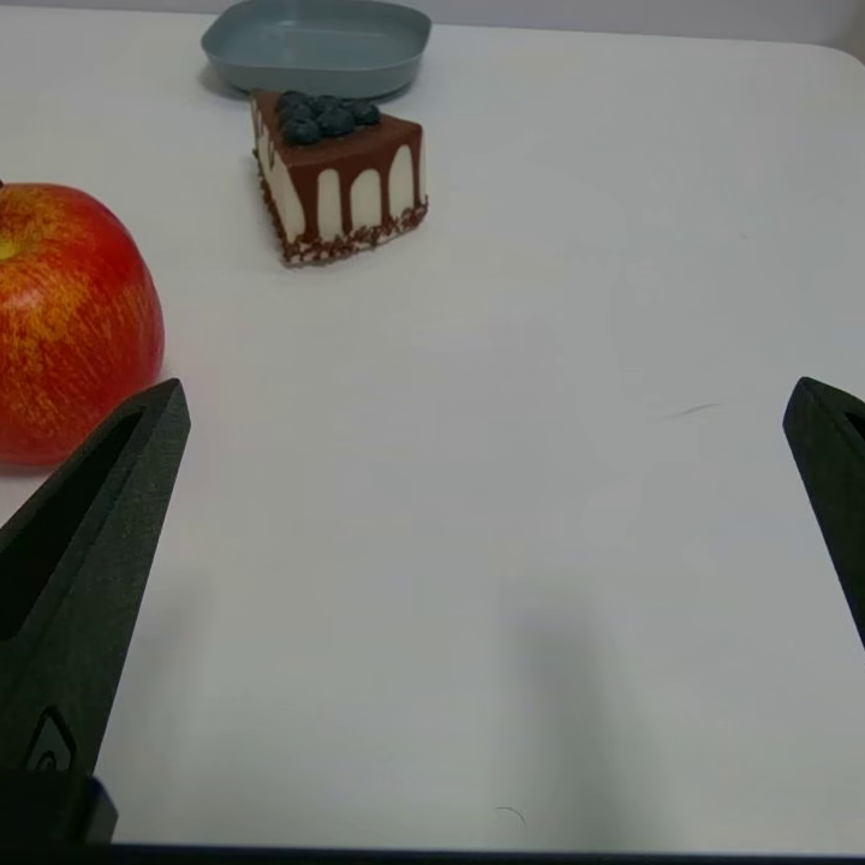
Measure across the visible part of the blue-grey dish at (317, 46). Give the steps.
Actual size ≈ 13.7 cm
Opposite edges: (203, 49), (423, 49)
Size in pixels = 423 − 203 = 220 px
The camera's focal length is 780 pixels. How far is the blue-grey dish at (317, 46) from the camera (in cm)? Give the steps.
Depth = focal length × actual size ÷ size in pixels = 780 × 13.7 ÷ 220 = 48.6 cm
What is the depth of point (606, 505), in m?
0.24
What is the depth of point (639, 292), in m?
0.32
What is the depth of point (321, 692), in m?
0.19
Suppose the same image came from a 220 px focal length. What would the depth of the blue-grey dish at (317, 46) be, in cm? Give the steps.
Depth = focal length × actual size ÷ size in pixels = 220 × 13.7 ÷ 220 = 13.7 cm
